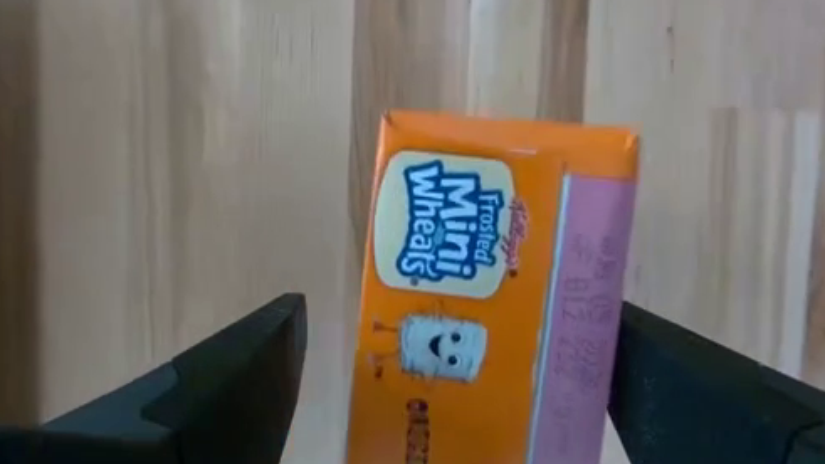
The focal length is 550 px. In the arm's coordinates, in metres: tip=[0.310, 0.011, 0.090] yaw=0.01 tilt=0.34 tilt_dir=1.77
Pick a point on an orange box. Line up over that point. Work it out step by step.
Orange box: pixel (504, 194)
Going straight down, the gripper lands at: (455, 321)
Gap right in the image ≈ 0.007 m
Gap up in the image ≈ 0.025 m
Image right, in the arm's axes = (cos(yaw), sin(yaw)) = (cos(0.01), sin(0.01)) = (1.000, 0.010)
Image up, in the arm's axes = (-sin(yaw), cos(yaw)) = (-0.010, 1.000)
Move = gap right · image right + gap up · image up = 0.007 · (1.000, 0.010) + 0.025 · (-0.010, 1.000) = (0.007, 0.025) m
New position = tip + move = (0.310, 0.011) + (0.007, 0.025) = (0.317, 0.036) m
Length of the move = √(0.007² + 0.025²) = 0.026 m
Lined up already (within 0.02 m)? 0.026 ≥ 0.02, so no
